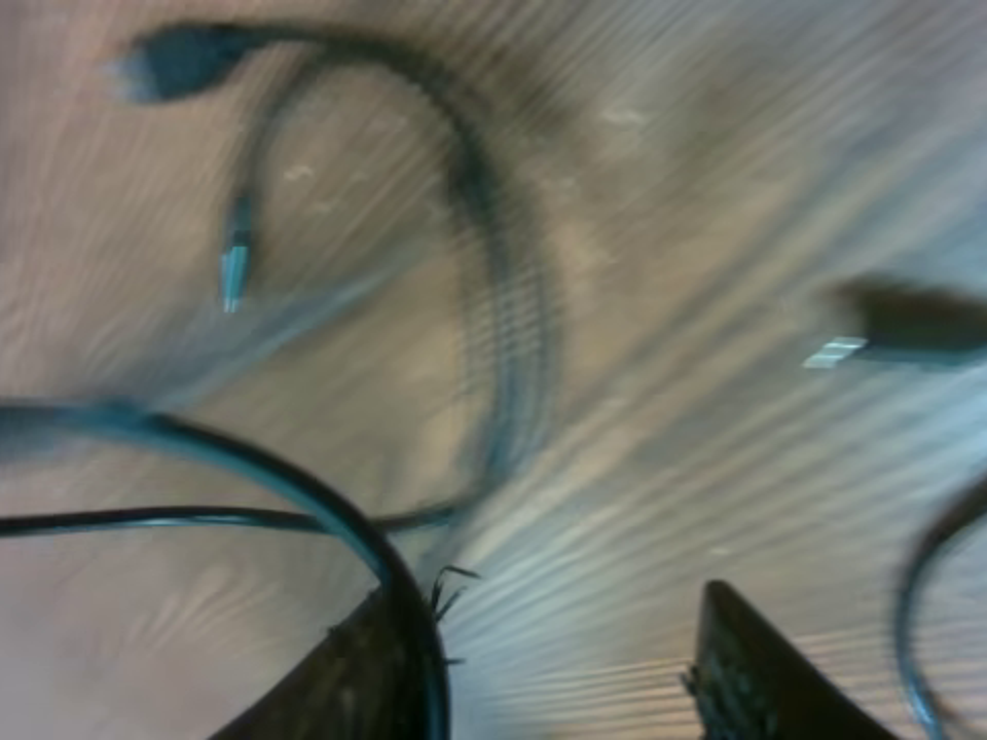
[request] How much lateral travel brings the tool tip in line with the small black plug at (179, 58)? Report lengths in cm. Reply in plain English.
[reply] The horizontal offset in the image from the tool tip to the small black plug at (179, 58) is 10.9 cm left.
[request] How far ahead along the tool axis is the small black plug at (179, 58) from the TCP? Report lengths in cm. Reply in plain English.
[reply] The fingertips would draw level with the small black plug at (179, 58) after a forward move of 12.7 cm.
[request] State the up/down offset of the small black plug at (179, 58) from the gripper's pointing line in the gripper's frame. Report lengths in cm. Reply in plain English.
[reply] In the gripper's frame, the small black plug at (179, 58) sits relative to its pointing line, up or down, at 7.3 cm up.
